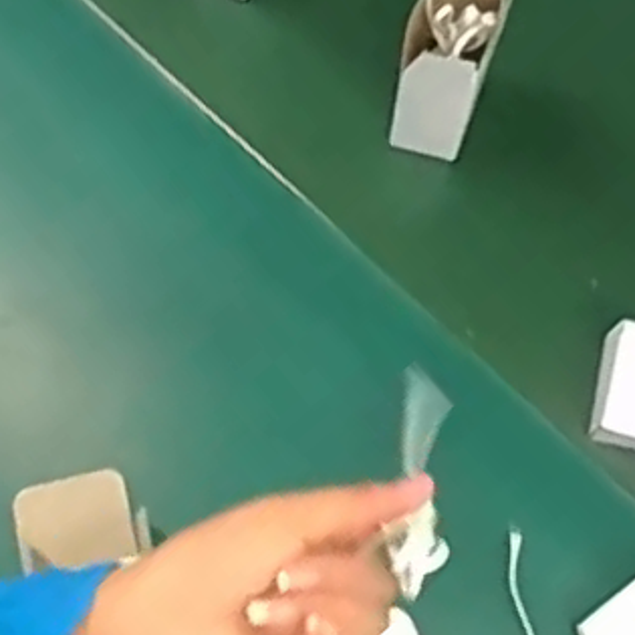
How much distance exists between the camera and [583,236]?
83.4cm

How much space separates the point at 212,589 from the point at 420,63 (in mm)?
357

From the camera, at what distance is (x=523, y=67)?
2.684 ft

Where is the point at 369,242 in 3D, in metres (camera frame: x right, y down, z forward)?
(0.039, -0.055, 0.856)

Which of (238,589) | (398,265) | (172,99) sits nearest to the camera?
(238,589)

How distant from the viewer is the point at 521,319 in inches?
33.07

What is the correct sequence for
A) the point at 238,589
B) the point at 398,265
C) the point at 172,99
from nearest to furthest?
the point at 238,589
the point at 172,99
the point at 398,265

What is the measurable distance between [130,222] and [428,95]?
8.72 inches

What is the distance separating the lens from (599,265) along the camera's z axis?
0.833 metres

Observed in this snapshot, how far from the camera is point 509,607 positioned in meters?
0.625

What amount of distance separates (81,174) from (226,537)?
42.2 cm

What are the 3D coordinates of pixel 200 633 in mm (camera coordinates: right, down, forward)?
(-38, 102, 377)

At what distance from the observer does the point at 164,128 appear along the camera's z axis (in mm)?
750

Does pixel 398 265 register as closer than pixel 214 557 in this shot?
No

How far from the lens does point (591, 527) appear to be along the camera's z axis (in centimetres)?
63.1

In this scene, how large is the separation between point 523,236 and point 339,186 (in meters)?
0.139

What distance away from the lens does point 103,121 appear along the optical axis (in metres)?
0.756

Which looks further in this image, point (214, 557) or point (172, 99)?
point (172, 99)

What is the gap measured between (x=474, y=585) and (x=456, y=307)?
26.8 centimetres

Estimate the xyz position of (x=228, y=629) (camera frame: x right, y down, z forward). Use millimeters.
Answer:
(-29, 102, 382)

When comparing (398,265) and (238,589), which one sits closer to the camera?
(238,589)

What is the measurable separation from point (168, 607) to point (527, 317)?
512 millimetres

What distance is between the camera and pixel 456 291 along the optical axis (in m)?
0.846
